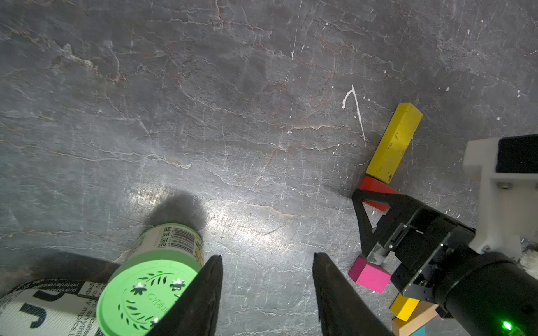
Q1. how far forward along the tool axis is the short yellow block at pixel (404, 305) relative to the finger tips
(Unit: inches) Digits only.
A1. 4.1

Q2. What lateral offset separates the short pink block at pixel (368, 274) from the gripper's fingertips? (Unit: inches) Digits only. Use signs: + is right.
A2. 5.2

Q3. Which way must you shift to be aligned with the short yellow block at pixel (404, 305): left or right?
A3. right

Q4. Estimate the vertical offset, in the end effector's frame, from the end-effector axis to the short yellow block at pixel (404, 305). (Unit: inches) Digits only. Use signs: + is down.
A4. 9.2

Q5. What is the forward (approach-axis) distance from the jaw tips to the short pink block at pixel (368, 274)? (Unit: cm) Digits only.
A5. 9.7

